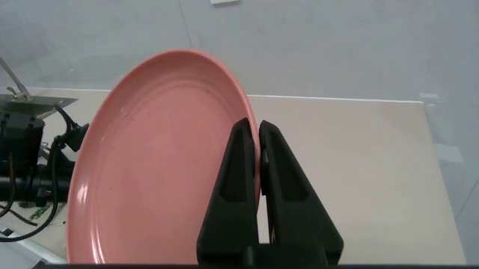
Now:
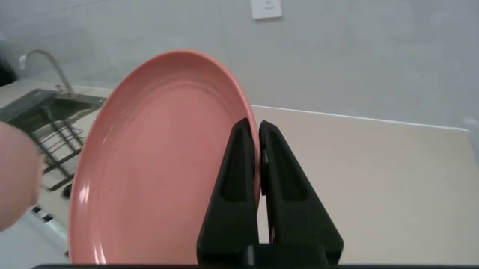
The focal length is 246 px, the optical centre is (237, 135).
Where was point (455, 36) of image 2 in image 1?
[404, 12]
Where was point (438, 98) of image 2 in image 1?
[394, 74]
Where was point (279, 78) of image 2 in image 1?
[244, 64]
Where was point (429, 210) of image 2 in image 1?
[389, 180]
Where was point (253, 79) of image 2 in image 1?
hidden
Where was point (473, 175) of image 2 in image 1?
[426, 144]
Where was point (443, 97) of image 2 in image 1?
[398, 73]
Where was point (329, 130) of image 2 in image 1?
[296, 113]
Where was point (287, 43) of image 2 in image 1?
[248, 28]
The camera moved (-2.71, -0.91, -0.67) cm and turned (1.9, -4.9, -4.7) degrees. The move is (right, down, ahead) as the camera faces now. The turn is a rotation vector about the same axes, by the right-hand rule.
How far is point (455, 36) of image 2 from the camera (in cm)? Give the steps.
Match in image 1: (404, 12)
Lens distortion: small
Without the rotation = (404, 12) rotated by (-1.9, 4.9, 4.7) degrees = (444, 30)
Parallax in x = 444 - 455 = -11 px
Pixels from centre = 444 - 237 = 207 px
Depth = (focal length * move right - pixels from centre * move ahead) / parallax = (246 * (-2.71) - 207 * (-0.67)) / (-11) = (-666.66 - (-138.69)) / (-11) = -527.97 / (-11) = 48.0 cm
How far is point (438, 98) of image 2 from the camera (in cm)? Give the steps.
Match in image 1: (394, 74)
Lens distortion: small
Without the rotation = (394, 74) rotated by (-1.9, 4.9, 4.7) degrees = (429, 94)
Parallax in x = 429 - 438 = -9 px, too small to triangulate
Estimated depth ≈ 54.7 cm
